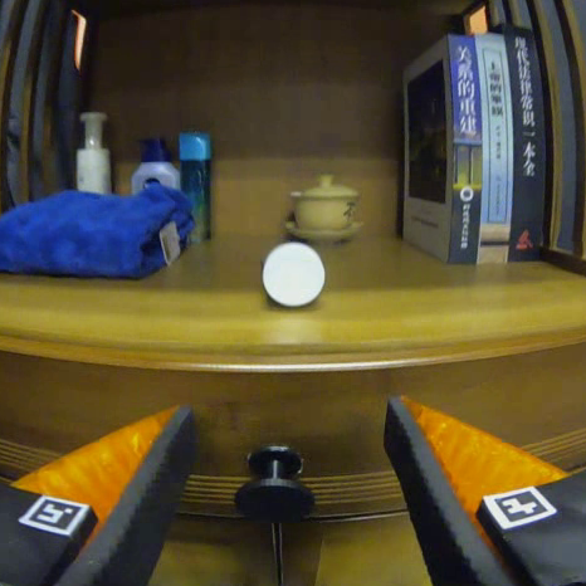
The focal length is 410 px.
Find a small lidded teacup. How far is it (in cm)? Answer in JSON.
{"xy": [325, 205], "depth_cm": 54.8}
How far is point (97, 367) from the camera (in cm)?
19.6
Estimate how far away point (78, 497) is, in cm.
7.5
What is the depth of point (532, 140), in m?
0.411
